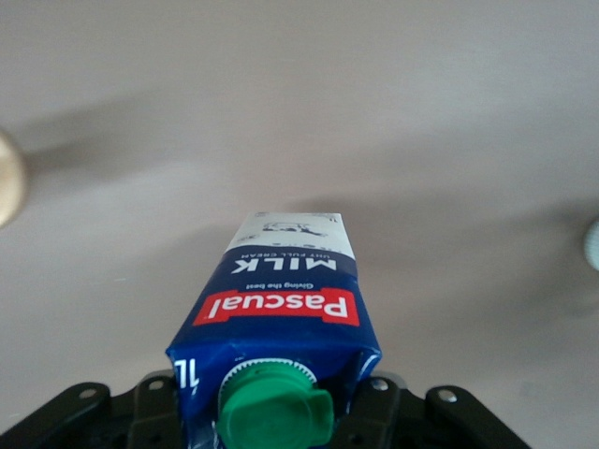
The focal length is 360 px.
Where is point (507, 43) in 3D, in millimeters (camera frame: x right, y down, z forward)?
(217, -196, 380)

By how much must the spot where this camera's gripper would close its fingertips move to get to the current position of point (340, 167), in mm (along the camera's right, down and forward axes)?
(51, -127, 226)

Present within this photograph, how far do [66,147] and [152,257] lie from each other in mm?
141

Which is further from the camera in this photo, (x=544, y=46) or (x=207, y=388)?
(x=544, y=46)

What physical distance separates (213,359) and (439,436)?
0.226 feet

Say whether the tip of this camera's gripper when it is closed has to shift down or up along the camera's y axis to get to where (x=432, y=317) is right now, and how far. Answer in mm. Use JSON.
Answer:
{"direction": "down", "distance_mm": 43}

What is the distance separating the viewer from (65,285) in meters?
0.393

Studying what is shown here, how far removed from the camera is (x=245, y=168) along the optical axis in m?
0.384

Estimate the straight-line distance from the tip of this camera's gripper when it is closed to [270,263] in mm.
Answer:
47

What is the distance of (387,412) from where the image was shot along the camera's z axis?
98mm

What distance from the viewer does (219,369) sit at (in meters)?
0.111

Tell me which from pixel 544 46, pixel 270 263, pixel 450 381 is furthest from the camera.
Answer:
pixel 450 381

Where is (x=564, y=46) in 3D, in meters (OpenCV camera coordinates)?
(0.280, -0.194, 0.384)

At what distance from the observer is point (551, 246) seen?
42.2 centimetres

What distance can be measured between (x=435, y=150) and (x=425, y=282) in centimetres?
15.1

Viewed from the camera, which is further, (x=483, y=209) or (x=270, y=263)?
(x=483, y=209)

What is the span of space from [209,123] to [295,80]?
3.91 inches

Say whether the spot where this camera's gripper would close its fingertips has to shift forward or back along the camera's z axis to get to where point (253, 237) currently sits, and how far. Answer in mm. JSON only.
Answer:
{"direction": "forward", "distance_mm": 43}

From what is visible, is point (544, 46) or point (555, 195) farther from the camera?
point (555, 195)

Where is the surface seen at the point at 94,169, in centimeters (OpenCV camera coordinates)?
(-21.6, -6.1, 37.5)

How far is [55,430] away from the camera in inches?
3.61

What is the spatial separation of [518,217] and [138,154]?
42.4 cm

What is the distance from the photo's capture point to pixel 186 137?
37.5 centimetres

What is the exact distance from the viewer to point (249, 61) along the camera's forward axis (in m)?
0.366

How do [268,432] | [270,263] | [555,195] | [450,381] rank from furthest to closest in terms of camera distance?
[450,381]
[555,195]
[270,263]
[268,432]

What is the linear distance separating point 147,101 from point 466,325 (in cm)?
43.5

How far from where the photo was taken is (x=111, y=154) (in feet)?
1.224
